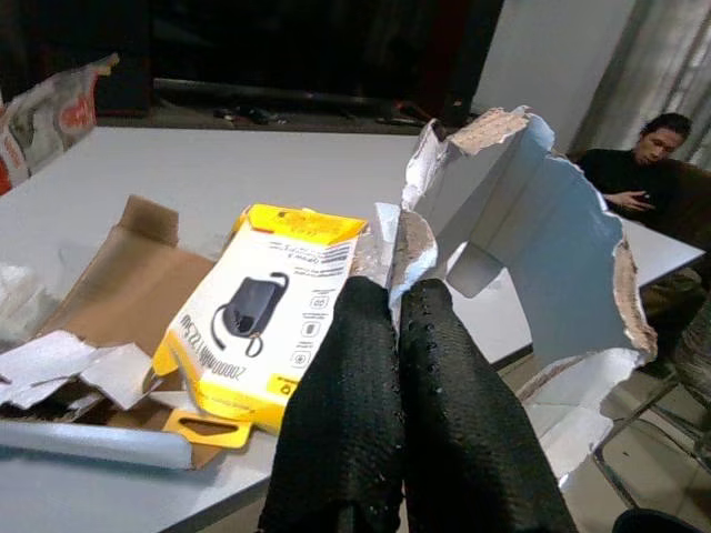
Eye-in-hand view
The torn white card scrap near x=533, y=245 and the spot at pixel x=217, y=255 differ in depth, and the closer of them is the torn white card scrap near x=533, y=245.
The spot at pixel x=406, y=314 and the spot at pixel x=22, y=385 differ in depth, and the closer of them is the spot at pixel x=406, y=314.
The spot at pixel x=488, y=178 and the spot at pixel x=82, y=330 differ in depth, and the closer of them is the spot at pixel x=488, y=178.
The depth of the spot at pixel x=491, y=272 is 18cm.
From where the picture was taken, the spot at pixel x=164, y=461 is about 20cm away.
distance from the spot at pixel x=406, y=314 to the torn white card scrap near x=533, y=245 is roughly 9cm
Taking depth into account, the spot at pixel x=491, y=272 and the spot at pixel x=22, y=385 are 22cm apart.
